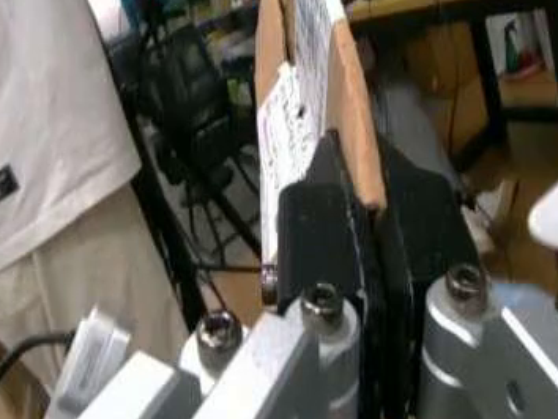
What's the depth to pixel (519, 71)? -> 2648 millimeters
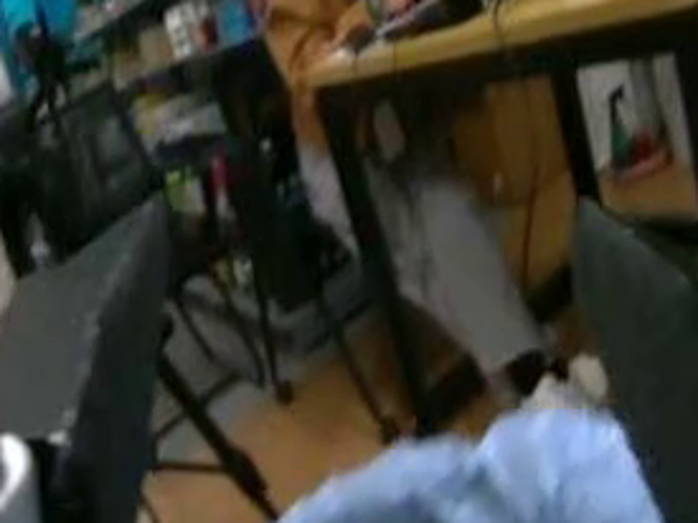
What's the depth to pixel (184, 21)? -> 3064 millimeters
